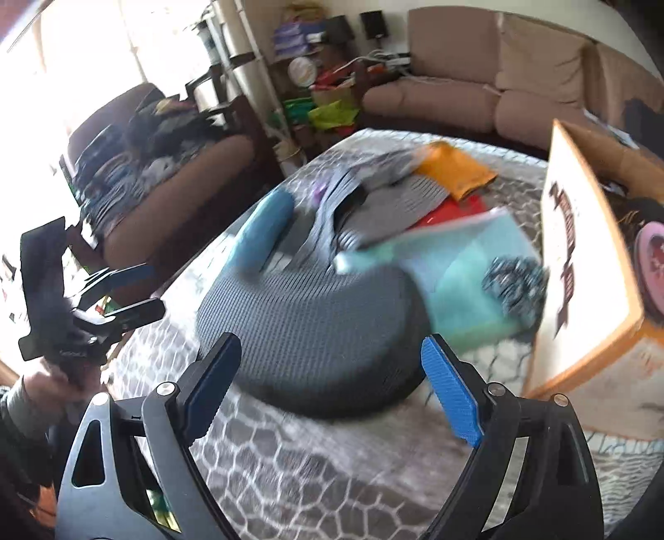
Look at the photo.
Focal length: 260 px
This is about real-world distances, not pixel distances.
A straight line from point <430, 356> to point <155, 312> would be 7.6 inches long.
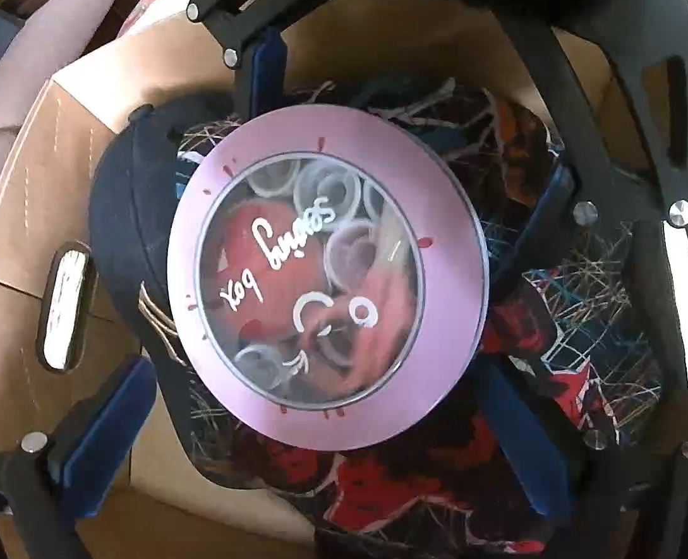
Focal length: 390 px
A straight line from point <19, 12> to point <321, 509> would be 63.6 inches long.
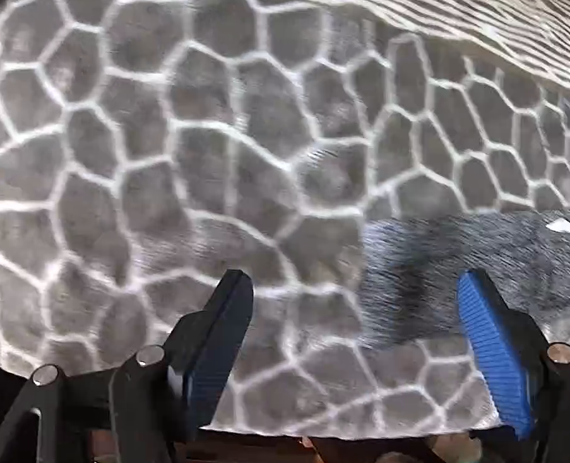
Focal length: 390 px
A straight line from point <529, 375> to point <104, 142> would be 6.6 inches long.
